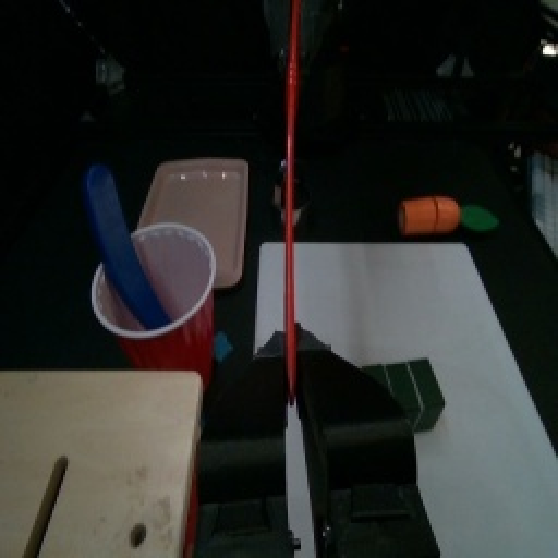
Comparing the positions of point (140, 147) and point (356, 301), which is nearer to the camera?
point (356, 301)

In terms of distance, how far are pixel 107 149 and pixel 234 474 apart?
0.688 meters

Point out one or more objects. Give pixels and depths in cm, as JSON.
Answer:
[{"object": "orange toy food", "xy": [430, 212], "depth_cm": 46.1}, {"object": "sushi roll", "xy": [408, 389], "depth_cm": 30.2}, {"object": "pink tray", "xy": [192, 197], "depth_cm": 53.2}]

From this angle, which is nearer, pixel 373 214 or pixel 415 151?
pixel 373 214

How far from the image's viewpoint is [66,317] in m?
0.405

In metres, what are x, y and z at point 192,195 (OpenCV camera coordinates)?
(-0.138, -0.108, 0.536)

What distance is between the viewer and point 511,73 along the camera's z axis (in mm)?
705

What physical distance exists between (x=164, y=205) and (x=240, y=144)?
7.47 inches

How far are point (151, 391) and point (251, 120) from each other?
0.565 m

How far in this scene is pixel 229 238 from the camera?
0.477 meters

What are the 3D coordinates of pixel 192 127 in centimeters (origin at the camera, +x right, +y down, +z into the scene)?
(-17.3, -23.7, 67.1)

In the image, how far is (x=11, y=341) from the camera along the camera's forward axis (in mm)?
385

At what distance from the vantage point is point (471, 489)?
0.288m

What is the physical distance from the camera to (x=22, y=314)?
40.8 centimetres

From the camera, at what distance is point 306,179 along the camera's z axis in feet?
1.825

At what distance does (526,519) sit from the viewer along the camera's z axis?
0.275 m

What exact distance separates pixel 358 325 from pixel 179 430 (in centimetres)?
24.3

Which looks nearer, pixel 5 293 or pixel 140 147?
pixel 5 293
